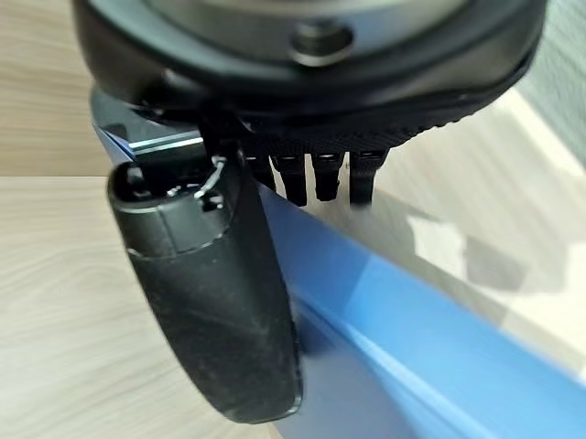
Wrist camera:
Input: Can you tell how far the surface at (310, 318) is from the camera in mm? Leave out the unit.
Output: 93
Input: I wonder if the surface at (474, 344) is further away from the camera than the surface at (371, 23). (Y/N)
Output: Y
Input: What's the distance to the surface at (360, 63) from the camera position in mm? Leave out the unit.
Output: 46
